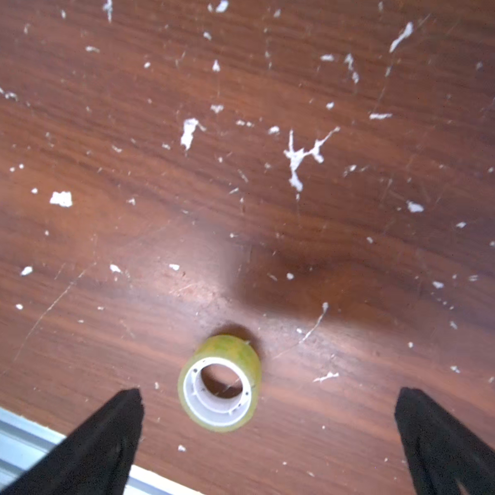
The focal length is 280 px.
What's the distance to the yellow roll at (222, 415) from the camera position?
149 mm
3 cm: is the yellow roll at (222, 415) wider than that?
yes
